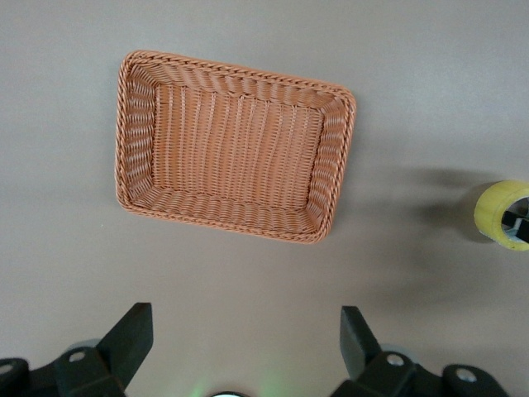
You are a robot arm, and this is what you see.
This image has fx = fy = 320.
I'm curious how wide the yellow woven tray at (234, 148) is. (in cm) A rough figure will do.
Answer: 24 centimeters
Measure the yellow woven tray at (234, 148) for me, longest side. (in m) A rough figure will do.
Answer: 0.34 meters
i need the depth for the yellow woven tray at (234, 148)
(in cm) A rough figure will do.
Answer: 53 centimeters
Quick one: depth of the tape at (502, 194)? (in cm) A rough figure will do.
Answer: 52 centimeters
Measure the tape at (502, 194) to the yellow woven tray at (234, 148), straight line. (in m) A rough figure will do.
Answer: 0.45 meters
